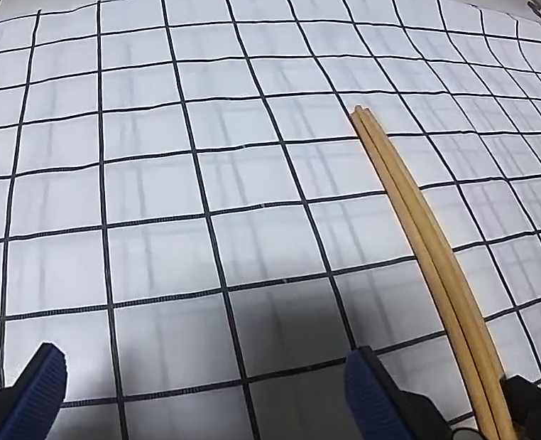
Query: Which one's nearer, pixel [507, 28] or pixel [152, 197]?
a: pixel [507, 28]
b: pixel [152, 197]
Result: b: pixel [152, 197]
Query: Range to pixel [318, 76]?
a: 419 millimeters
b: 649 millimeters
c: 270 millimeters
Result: c: 270 millimeters
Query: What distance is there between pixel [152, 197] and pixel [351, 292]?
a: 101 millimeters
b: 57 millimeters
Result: a: 101 millimeters
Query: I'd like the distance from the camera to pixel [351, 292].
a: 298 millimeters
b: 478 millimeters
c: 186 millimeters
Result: c: 186 millimeters
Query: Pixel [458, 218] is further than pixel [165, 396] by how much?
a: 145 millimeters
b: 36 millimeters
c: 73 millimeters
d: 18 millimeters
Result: c: 73 millimeters
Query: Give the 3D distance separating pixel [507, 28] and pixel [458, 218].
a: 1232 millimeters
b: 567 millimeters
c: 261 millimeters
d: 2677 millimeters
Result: c: 261 millimeters
